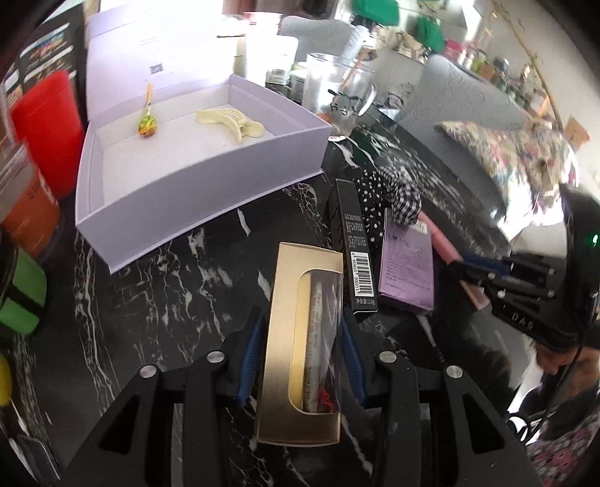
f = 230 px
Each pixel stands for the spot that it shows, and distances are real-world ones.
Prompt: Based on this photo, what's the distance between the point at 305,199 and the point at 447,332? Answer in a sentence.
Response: A string stretched from the point at 305,199 to the point at 447,332 would measure 17.5cm.

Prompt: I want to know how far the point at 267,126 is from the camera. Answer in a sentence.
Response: The camera sees the point at 267,126 at a depth of 25.8cm.

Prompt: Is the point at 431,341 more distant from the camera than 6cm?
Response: yes

